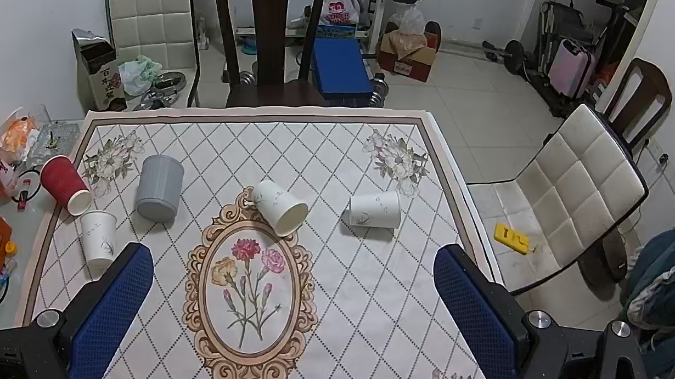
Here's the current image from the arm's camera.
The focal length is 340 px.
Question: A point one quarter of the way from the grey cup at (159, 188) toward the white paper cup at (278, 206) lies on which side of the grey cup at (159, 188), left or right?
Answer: right

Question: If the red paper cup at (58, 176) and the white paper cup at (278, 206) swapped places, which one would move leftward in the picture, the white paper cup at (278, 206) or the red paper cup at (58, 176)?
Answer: the white paper cup

